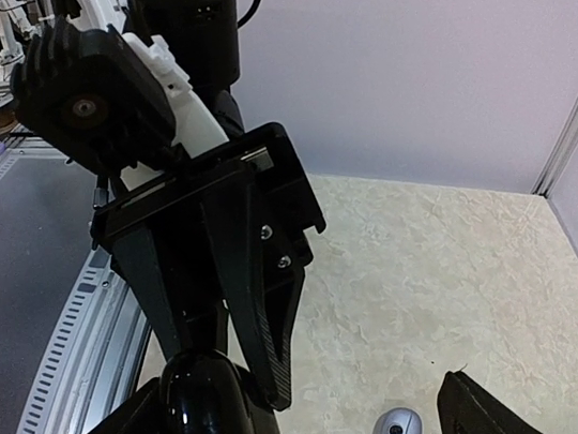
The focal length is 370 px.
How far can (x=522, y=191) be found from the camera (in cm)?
71.4

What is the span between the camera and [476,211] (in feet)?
1.987

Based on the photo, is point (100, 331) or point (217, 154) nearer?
point (217, 154)

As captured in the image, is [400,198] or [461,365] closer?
[461,365]

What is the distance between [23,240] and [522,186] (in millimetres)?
1004

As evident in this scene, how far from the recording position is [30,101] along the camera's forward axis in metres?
0.079

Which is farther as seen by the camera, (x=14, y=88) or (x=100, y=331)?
(x=100, y=331)

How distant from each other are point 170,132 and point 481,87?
62.3cm

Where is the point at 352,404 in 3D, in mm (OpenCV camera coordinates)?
(69, 210, 368)

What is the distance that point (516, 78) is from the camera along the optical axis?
0.537m

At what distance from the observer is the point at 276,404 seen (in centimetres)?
10.4

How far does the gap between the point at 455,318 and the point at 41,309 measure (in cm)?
57.6

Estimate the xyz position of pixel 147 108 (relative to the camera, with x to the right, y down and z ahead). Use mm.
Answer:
(-42, -32, 100)

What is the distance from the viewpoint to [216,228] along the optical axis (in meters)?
0.125

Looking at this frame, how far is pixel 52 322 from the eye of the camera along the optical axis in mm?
413

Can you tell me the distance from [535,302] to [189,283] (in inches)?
20.98

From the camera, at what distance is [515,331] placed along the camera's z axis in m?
0.429

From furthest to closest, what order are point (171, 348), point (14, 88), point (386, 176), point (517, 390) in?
point (386, 176), point (517, 390), point (171, 348), point (14, 88)

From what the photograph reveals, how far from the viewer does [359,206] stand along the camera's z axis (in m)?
0.601

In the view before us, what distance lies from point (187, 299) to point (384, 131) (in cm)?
58.2

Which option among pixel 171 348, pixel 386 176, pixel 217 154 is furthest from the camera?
pixel 386 176

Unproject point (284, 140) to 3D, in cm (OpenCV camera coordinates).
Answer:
(-0.2, -3.1, 14.8)

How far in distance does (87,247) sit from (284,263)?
475mm
